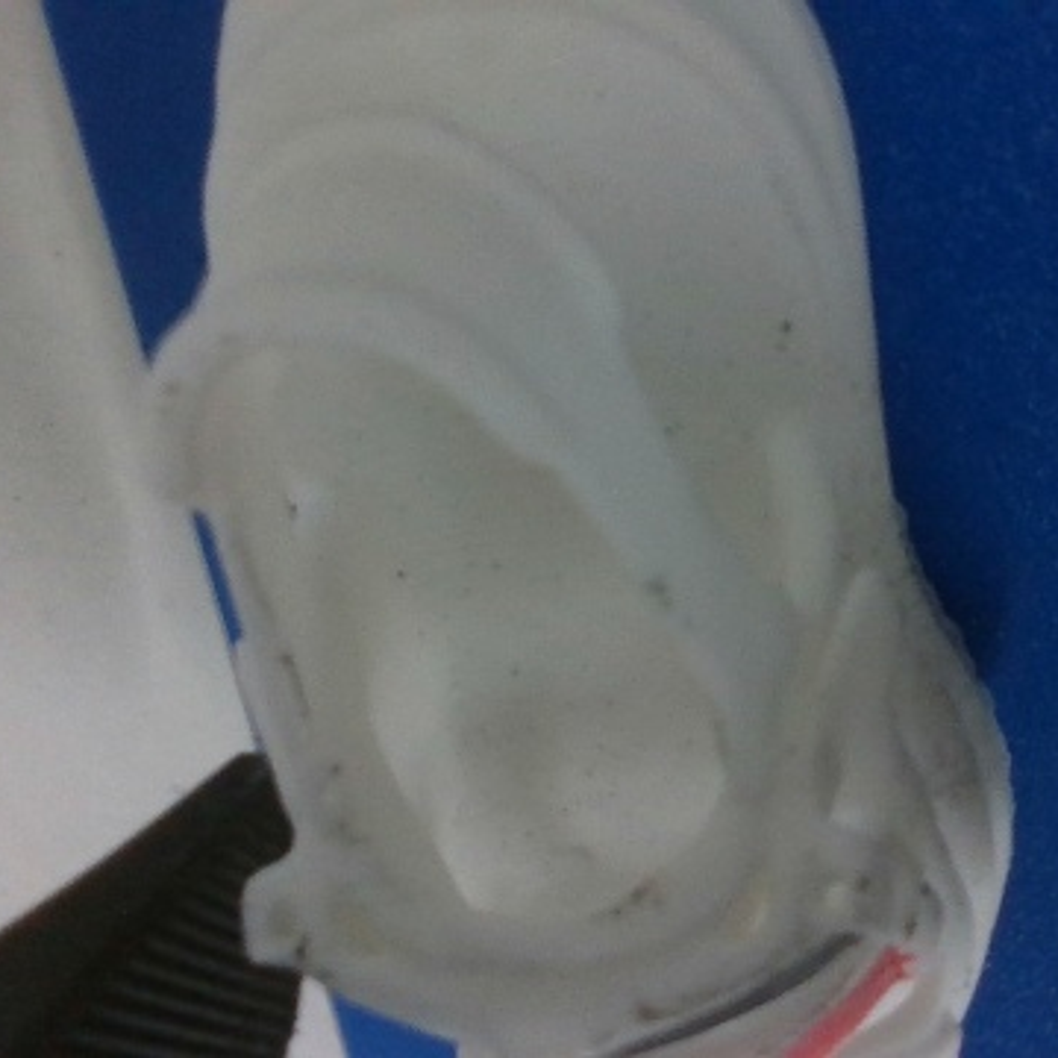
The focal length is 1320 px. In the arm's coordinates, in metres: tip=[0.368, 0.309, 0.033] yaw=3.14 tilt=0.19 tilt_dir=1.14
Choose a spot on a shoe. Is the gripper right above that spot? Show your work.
Shoe: at (595, 501)
Spot straight below the gripper: (682, 894)
Error right in the image ≈ -0.008 m
Error up in the image ≈ 0.035 m
Image right, in the arm's axes = (cos(yaw), sin(yaw)) = (cos(3.14), sin(3.14)) = (-1.000, 0.002)
Image up, in the arm's axes = (-sin(yaw), cos(yaw)) = (-0.002, -1.000)
Move = error right × image right + error up × image up = -0.008 × (-1.000, 0.002) + 0.035 × (-0.002, -1.000) = (0.008, -0.035) m
New position = tip + move = (0.368, 0.309) + (0.008, -0.035) = (0.376, 0.274) m
Distance to move = √(0.008² + (-0.035)²) = 0.036 m
Lined up (within 0.02 m)? 0.036 ≥ 0.02, so no
